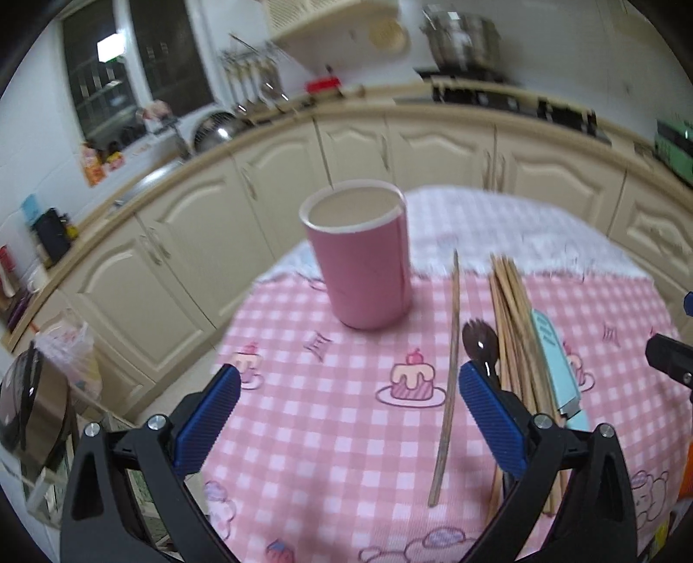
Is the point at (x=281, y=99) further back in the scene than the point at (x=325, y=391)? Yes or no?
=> Yes
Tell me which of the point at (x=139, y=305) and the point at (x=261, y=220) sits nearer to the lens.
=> point at (x=139, y=305)
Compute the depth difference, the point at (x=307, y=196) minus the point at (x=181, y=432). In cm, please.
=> 116.9
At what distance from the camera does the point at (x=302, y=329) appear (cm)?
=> 25.9
